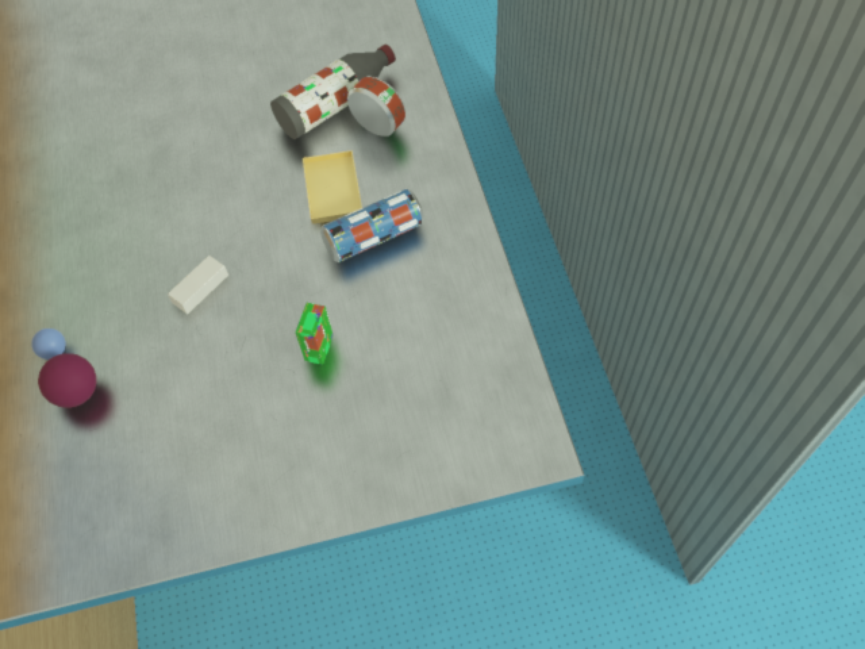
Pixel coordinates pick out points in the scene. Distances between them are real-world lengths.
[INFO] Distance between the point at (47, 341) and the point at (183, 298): 6.8 inches
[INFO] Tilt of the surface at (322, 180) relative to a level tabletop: 0°
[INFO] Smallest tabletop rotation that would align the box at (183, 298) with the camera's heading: 41°
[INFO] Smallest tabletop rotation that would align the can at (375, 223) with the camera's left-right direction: 28°
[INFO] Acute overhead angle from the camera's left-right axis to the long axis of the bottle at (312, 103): 41°
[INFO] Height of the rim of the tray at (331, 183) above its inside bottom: 0.4 inches
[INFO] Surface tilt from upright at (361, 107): 0°
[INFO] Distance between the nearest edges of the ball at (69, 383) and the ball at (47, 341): 0.8 inches
